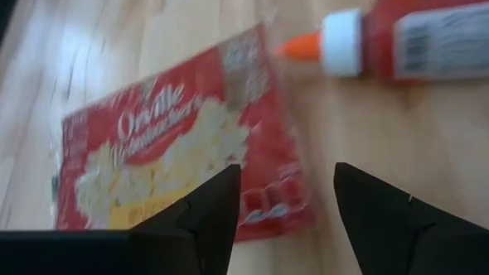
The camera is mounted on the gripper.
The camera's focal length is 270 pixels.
To move the view from the red popcorn packet located at (194,121) over to the red sauce bottle located at (450,35), should the camera pan left or right? -> Right
Scanning the photo from its left edge to its right, does the centre come after or before the red sauce bottle located at (450,35)? -> Before
